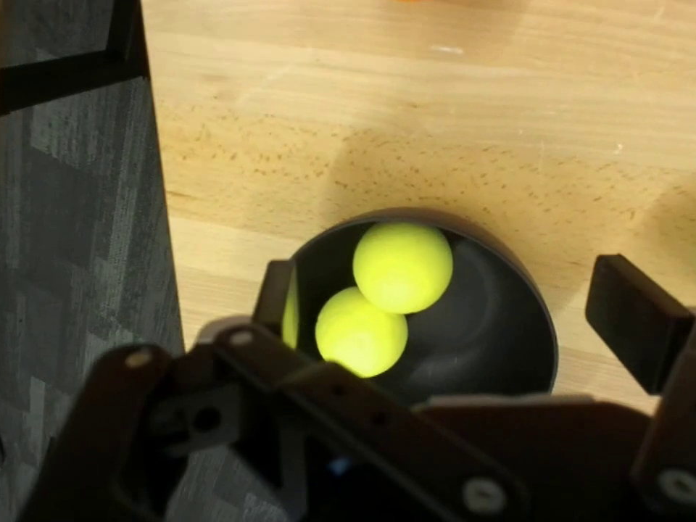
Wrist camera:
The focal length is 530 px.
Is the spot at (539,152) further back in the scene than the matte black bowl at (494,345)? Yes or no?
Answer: no
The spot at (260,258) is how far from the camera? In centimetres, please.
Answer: It's roughly 39.7 cm from the lens.
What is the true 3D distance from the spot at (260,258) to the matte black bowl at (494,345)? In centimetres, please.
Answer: Just about 17.8 cm.
